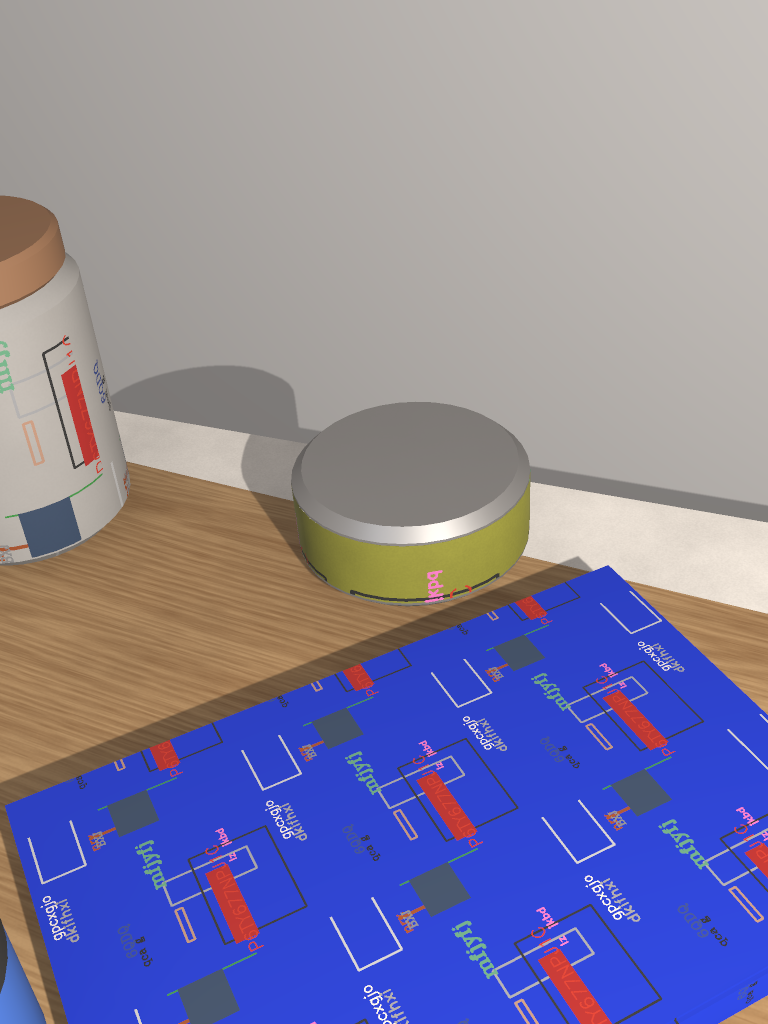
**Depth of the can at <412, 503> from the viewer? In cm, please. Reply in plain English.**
The distance between the lens and the can at <412, 503> is 38.7 centimeters.

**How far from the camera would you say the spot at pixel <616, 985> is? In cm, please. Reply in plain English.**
From the lens, the spot at pixel <616, 985> is about 27.0 centimeters away.

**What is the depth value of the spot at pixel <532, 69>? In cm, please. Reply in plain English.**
The scene depth at the spot at pixel <532, 69> is 62.7 centimeters.

